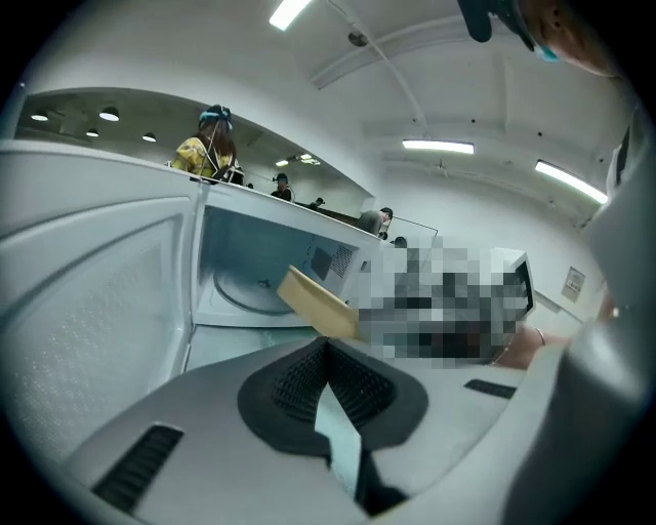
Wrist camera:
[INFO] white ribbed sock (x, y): not in view
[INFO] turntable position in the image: <239, 294>
